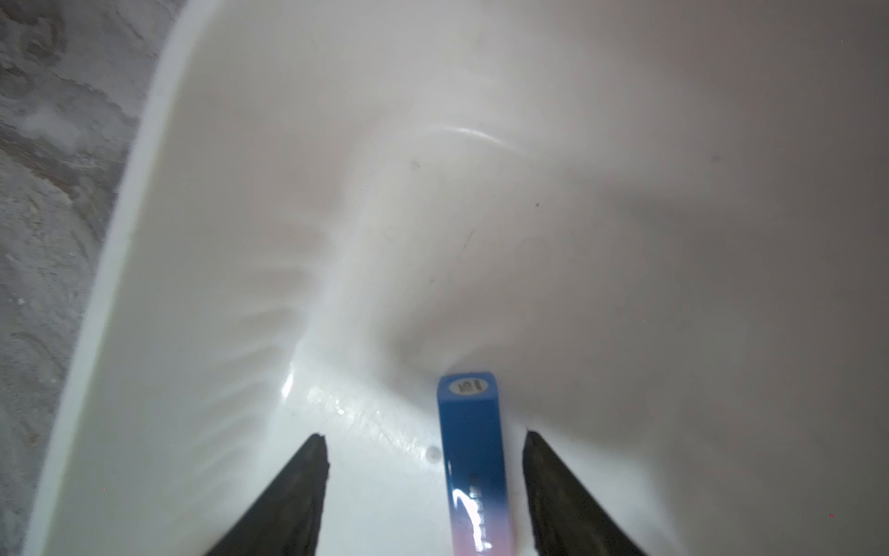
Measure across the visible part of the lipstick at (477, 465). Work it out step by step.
Actual size ≈ 1.8 cm
Endpoints: (445, 469), (504, 462)
Apparent size = √((504 − 445)² + (469 − 462)²) = 59 px
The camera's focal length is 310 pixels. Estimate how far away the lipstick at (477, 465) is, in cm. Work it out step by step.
Depth = focal length × actual size ÷ apparent size = 310 × 1.8 ÷ 59 = 9.5 cm
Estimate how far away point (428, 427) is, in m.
0.119
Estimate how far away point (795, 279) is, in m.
0.094
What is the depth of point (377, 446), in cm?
12.4
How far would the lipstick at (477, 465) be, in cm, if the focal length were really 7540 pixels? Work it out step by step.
Depth = focal length × actual size ÷ apparent size = 7540 × 1.8 ÷ 59 = 230.0 cm
